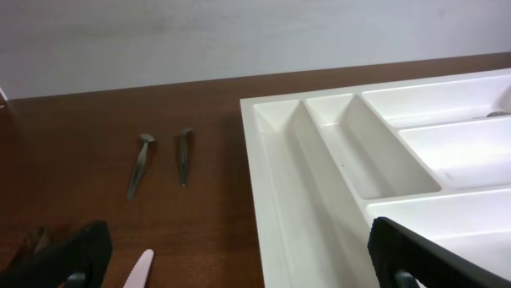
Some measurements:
Suppose a camera move to centre the white tray at [391, 149] is too small. Which side of centre will the white tray at [391, 149] still be on, right or left? right
Suppose the shiny utensil handle at [141, 161] is slid to the left in the camera's view while the gripper stays still. Relative to the gripper, is the shiny utensil handle at [141, 161] moving away from it or toward it? away from it
Which side of the white tray at [391, 149] would you tap to send it toward the middle of the picture, right or left? right
